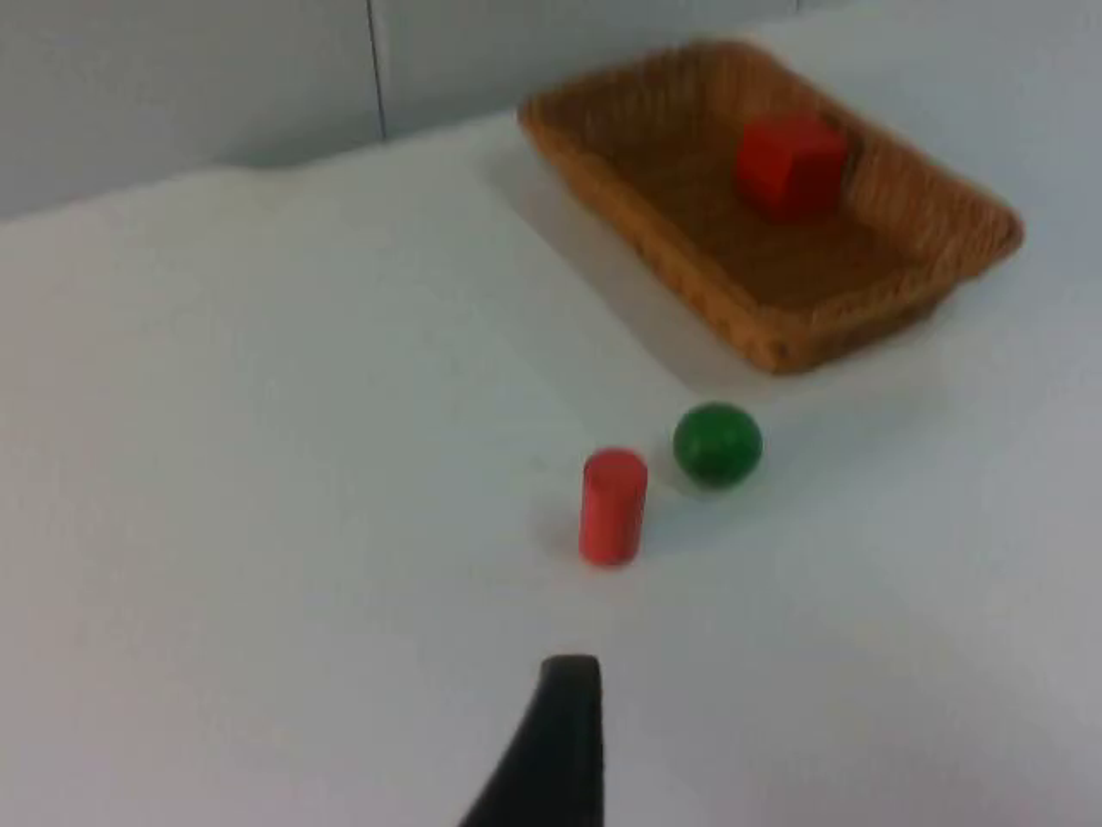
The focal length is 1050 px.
**If the two objects switched spots, which would shift left in the camera's view, the red cylinder @ 613,478 or the cube @ 789,167?**
The cube

**Pushed sideways the long way to the frame's border, which border does the cube @ 789,167 hit, right or left?**
Left

**Suppose a life-size photo of the cube @ 789,167 is scaled to the real-world size of the basket @ 641,136. Does it get enlarged?**
Yes

**If the robot must push one through a tight opening, which is the safer choice, the cube @ 789,167 or the basket @ 641,136?**
The cube

